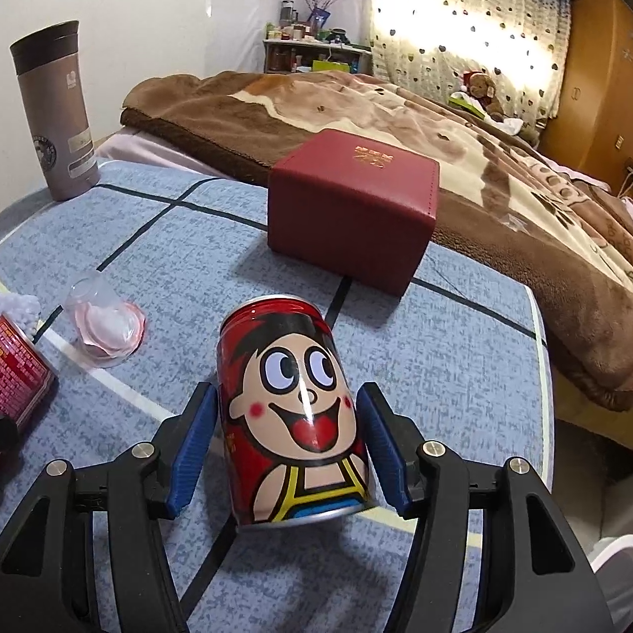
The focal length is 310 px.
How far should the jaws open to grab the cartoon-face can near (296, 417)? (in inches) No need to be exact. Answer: 2
